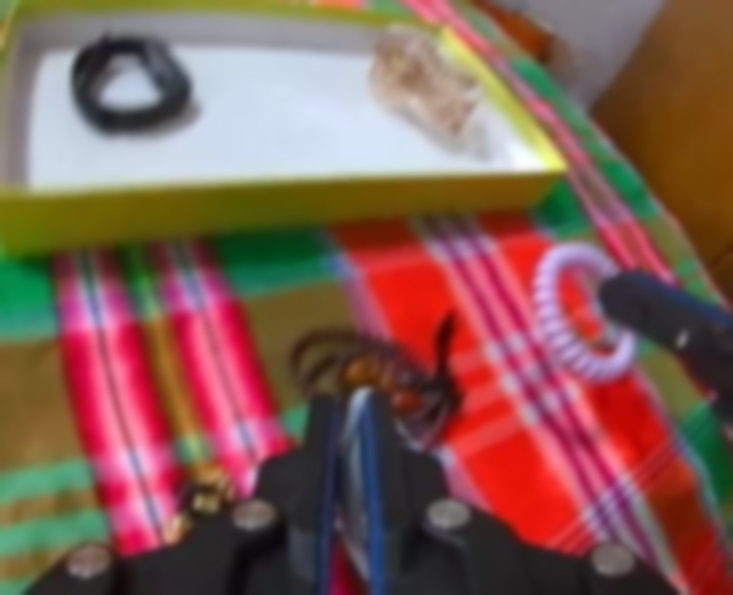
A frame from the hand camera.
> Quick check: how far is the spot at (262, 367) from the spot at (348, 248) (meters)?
0.070
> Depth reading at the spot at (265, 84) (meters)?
0.271
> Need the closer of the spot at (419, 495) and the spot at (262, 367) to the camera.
spot at (419, 495)
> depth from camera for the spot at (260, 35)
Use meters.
0.287
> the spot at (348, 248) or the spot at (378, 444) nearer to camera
spot at (378, 444)
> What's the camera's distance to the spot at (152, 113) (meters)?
0.213
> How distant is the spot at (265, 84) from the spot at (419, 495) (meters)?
0.247
